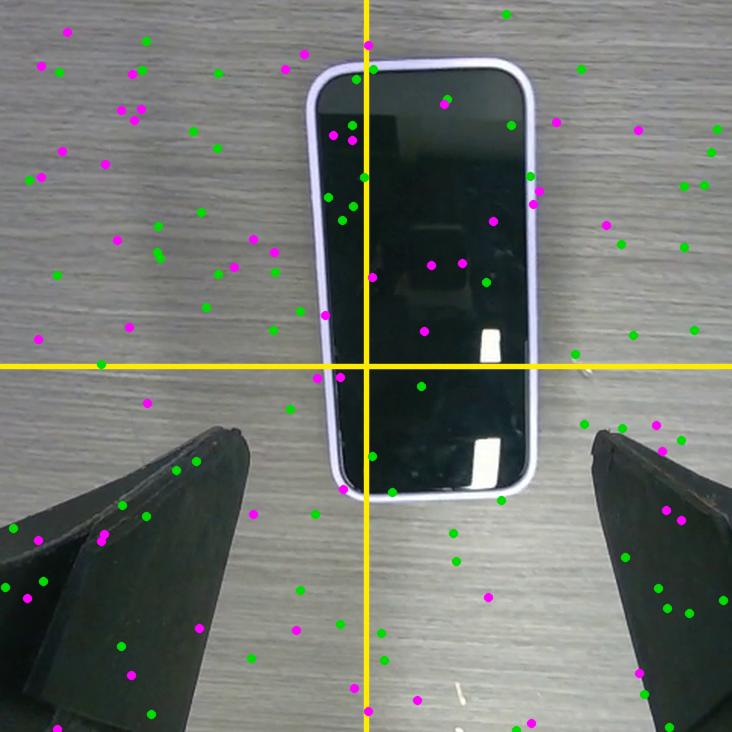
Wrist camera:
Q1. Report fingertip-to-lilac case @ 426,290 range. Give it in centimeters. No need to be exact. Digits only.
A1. 8

